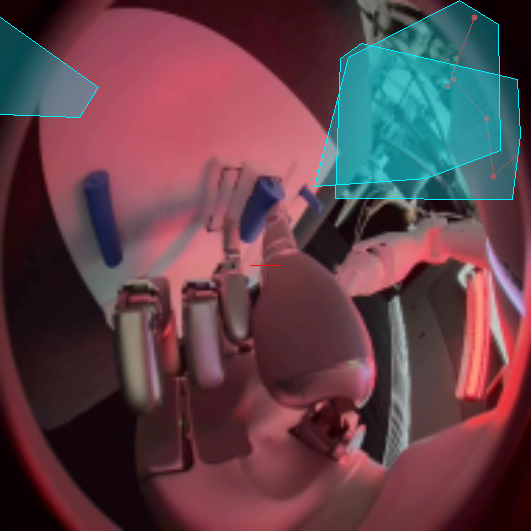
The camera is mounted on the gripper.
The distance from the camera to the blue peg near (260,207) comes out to 13.8 cm.
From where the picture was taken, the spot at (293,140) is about 14.6 cm away.
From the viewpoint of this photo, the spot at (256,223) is 15.0 cm away.
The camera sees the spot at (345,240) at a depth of 215.6 cm.
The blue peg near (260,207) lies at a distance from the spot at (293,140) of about 8.0 cm.
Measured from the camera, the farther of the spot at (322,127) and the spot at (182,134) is the spot at (322,127).
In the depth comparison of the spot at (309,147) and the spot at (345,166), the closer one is the spot at (309,147).
